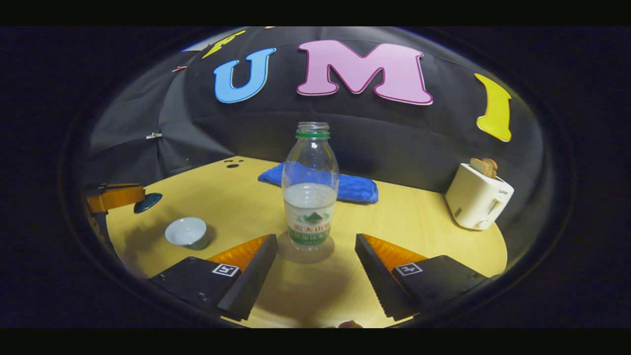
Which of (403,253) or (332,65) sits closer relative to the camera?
(403,253)

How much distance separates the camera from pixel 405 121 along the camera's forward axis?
35.2 centimetres

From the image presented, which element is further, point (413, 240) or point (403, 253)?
point (413, 240)

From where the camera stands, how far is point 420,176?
0.434m

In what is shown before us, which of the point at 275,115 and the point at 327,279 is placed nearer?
the point at 327,279

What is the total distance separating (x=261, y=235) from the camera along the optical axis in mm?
262

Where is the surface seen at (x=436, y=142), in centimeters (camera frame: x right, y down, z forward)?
(34.8, -12.8, 34.6)

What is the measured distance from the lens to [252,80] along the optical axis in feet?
1.319

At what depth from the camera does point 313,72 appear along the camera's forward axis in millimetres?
346

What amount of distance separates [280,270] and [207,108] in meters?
0.674

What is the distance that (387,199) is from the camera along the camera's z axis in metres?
0.402

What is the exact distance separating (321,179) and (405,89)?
14.87 inches

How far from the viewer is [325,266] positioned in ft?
0.675

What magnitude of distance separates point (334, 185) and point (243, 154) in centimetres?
64.5

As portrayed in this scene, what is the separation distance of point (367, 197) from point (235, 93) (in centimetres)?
59.4

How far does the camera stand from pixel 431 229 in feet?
0.897

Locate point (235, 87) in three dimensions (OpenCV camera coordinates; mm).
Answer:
(-298, -392, 419)
